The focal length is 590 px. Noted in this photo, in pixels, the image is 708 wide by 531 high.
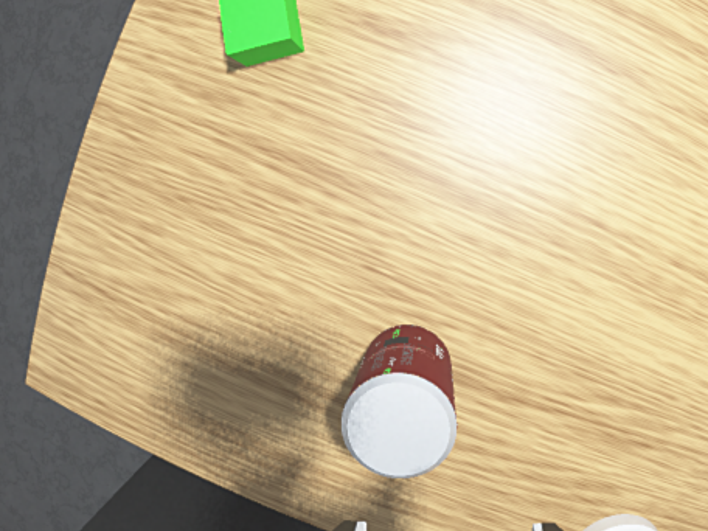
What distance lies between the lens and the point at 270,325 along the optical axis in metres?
0.453

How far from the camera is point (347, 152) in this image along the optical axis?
42.6 centimetres

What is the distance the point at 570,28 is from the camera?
1.283ft

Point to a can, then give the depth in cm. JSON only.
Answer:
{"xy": [402, 404], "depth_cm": 32.0}

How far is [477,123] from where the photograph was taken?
411 millimetres

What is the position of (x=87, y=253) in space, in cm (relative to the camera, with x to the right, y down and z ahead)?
(-22.5, -1.0, 46.7)

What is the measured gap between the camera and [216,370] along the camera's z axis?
1.524 ft

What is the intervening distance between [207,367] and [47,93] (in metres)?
1.167

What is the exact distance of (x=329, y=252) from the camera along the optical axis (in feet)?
1.438

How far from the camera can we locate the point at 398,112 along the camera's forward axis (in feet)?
1.369

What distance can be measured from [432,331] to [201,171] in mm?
214

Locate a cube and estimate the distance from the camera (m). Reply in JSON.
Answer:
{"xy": [261, 22], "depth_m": 0.376}

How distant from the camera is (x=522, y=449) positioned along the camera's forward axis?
1.446 ft

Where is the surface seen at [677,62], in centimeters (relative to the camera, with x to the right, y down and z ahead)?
(23.9, -15.6, 38.2)

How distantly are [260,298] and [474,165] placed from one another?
189mm

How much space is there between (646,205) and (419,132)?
17.8cm
